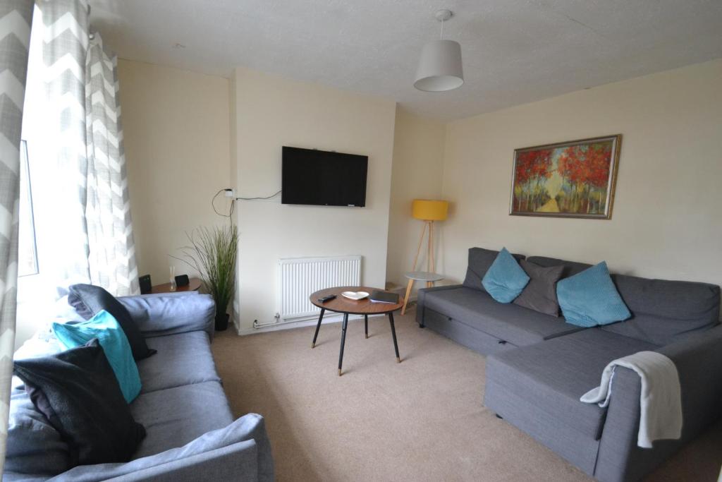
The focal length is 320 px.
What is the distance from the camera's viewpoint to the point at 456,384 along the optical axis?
2535 mm

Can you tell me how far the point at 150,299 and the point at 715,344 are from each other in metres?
3.70

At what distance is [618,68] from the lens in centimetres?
262

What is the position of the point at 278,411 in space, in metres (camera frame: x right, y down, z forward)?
(-0.56, 1.15, 2.14)

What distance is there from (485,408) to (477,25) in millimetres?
2634

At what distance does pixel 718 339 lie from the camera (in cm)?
194

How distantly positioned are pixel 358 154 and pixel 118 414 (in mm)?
3099

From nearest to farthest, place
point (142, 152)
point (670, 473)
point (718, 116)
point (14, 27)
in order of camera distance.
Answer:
point (14, 27), point (670, 473), point (718, 116), point (142, 152)

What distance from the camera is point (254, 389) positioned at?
2379 mm

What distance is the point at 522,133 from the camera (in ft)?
12.1

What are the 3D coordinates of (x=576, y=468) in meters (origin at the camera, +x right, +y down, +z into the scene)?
(1.21, 1.27, 1.77)

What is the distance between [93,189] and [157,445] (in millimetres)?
1901

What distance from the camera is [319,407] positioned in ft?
7.22

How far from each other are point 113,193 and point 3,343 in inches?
87.2

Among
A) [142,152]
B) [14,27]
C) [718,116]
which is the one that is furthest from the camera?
[142,152]

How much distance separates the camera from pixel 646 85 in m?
2.72

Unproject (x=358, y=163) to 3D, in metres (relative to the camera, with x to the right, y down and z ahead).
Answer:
(-0.03, -0.89, 3.62)

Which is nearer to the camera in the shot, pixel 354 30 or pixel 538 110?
pixel 354 30

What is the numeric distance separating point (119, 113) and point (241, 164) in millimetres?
1014

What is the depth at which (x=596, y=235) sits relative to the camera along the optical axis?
121 inches

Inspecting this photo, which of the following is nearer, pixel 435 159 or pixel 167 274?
pixel 167 274

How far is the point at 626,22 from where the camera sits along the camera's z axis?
1.99 m

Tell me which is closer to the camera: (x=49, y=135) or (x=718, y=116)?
(x=49, y=135)
